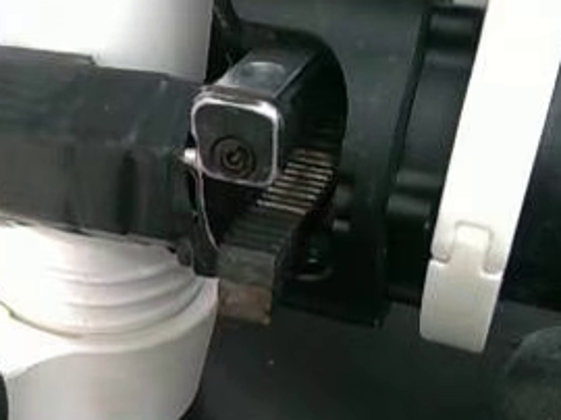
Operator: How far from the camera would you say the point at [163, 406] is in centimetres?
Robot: 19.4
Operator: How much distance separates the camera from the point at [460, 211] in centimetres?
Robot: 11.0
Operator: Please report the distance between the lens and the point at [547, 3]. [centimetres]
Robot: 10.4
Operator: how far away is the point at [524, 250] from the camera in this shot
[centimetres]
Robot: 12.0
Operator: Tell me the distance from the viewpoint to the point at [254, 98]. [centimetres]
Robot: 10.6
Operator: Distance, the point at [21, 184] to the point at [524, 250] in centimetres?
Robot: 7.2
